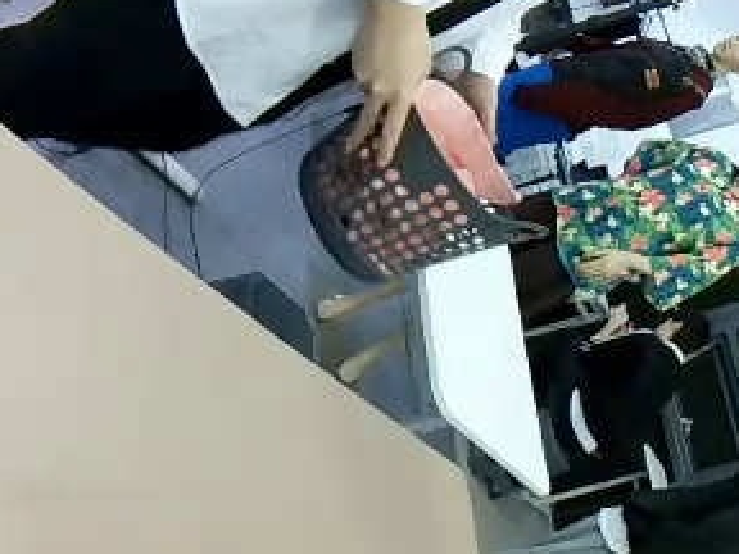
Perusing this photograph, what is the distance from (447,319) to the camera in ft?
4.994

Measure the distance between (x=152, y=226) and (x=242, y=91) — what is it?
1.396 m

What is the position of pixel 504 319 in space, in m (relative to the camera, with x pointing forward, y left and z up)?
(1.863, -0.271, -0.085)

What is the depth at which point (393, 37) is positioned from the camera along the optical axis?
3.049ft

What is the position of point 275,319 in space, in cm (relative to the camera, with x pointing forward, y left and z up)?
(199.6, 20.2, -8.8)

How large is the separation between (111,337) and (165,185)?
75.43 inches

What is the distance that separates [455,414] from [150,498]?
2.645 feet

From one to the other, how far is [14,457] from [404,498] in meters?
0.640

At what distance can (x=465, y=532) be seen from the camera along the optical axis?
4.139ft

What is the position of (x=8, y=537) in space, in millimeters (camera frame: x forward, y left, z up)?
(524, 224, -151)

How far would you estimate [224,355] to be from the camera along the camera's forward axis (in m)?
0.833

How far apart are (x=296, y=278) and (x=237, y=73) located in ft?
6.706

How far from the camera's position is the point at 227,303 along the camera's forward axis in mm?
863

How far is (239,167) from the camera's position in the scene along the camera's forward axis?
9.714 feet

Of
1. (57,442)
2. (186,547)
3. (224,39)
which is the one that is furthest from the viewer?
(224,39)

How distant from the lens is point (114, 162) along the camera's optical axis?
7.670 feet

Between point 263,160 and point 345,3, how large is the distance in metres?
2.144

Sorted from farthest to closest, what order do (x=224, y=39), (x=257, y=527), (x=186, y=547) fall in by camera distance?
(x=224, y=39) > (x=257, y=527) > (x=186, y=547)

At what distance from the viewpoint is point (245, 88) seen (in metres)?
1.087

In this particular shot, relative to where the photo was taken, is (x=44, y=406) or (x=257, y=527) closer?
(x=44, y=406)

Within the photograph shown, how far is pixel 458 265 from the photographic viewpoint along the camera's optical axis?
5.429ft

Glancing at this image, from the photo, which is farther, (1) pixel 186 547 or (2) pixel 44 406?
(1) pixel 186 547
